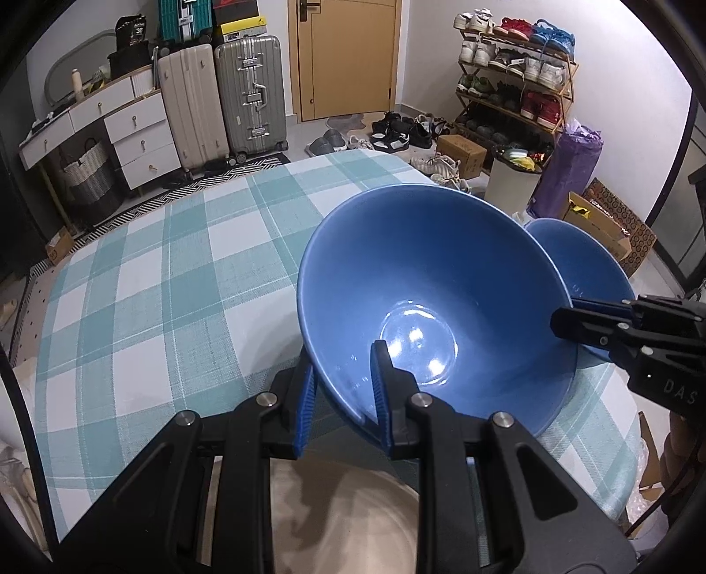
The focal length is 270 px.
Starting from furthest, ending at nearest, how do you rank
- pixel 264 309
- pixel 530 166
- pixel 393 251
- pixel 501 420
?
pixel 530 166 → pixel 264 309 → pixel 393 251 → pixel 501 420

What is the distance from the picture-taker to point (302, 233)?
40.2cm

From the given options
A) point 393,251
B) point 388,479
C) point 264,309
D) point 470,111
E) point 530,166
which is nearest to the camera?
point 388,479

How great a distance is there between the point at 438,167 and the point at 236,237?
149.2 centimetres

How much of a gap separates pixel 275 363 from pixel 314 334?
0.548ft

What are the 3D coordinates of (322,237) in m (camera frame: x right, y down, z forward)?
(-0.013, -0.023, 0.160)

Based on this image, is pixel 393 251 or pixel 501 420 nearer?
pixel 501 420

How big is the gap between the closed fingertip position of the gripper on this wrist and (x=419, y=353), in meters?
0.105

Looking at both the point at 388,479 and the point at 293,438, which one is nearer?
the point at 293,438

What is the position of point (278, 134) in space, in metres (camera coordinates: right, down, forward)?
(-0.493, -1.038, 1.756)

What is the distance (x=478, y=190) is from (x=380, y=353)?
1.769 metres

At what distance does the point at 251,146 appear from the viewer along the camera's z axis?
171.7 cm

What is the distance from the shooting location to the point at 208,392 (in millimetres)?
242

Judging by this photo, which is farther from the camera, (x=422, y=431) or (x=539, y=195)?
(x=539, y=195)

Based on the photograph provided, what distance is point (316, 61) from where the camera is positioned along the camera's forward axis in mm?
1992

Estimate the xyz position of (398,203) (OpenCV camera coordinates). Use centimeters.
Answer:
(4.2, -5.7, 20.7)

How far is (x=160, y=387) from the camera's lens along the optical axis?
0.776 feet

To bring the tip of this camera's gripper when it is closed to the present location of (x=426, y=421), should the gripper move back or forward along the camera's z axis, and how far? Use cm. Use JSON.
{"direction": "back", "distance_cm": 5.7}

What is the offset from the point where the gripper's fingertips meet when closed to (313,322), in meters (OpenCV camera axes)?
(-0.016, -0.012, 0.002)

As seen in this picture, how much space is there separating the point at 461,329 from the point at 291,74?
8.894 ft

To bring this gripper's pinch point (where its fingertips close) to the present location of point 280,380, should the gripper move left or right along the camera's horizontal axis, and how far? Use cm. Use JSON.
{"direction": "left", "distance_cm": 2.5}

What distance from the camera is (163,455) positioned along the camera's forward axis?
0.186 ft

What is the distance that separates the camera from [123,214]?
143.3cm

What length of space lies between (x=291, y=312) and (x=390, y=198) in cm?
18.1

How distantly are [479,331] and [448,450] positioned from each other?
182 mm

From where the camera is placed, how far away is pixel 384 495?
0.159m

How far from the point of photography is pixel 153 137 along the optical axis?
1.293 meters
